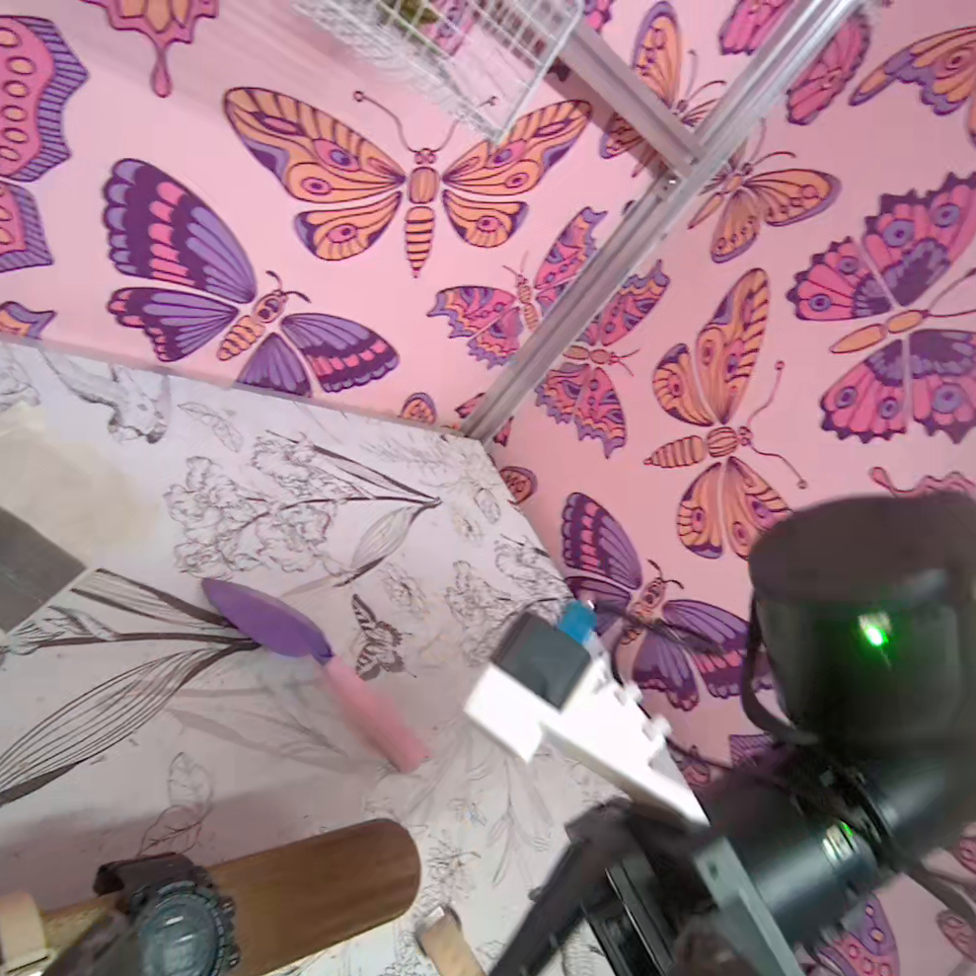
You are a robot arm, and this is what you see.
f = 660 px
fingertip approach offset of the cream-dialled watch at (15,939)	3.9 inches
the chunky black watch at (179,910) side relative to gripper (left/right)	left
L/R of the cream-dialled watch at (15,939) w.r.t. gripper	left
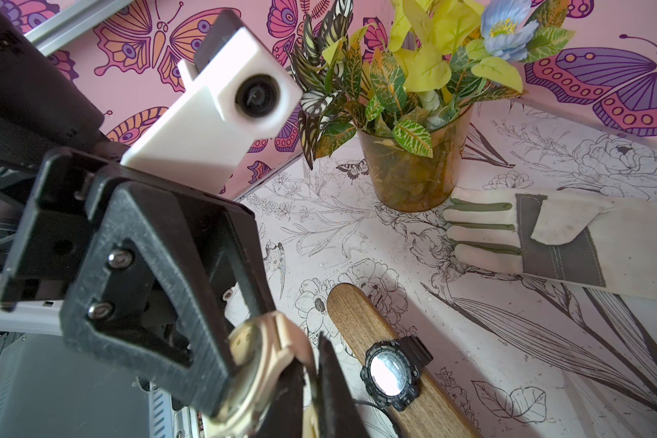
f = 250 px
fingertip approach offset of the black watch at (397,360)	3.7 inches
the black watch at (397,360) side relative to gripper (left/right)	right
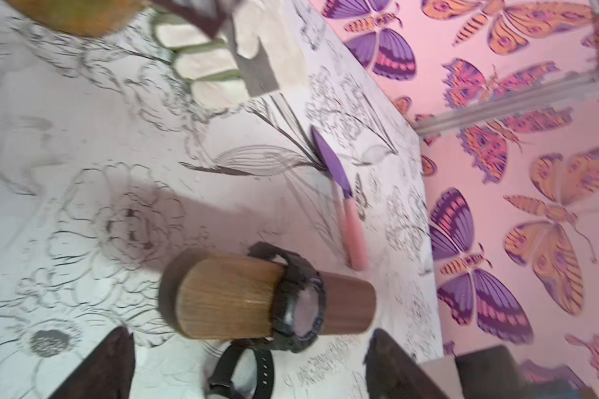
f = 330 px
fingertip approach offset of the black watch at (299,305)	4.2 inches
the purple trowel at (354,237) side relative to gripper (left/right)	right
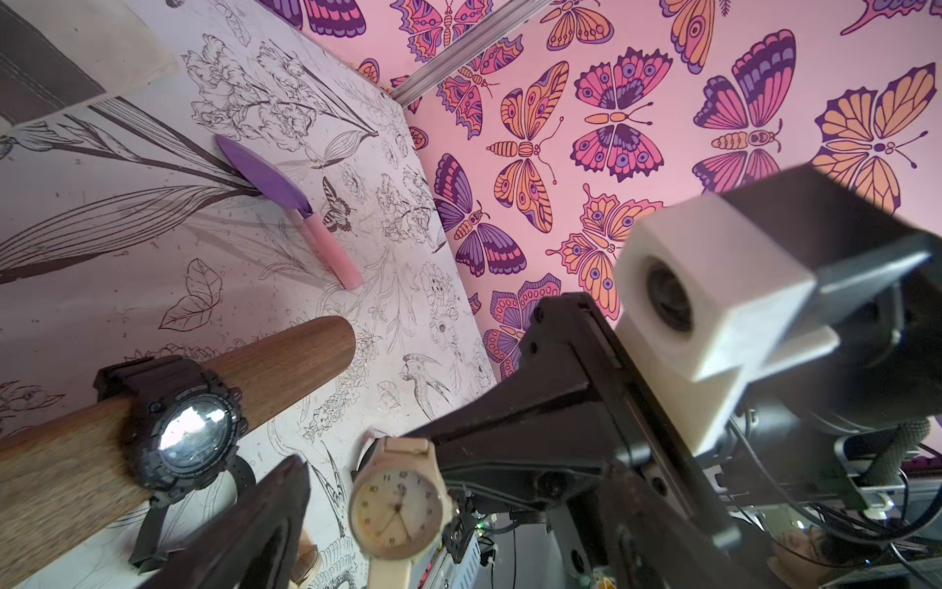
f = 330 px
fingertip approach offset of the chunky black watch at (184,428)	2.3 inches
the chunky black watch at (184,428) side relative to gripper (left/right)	left
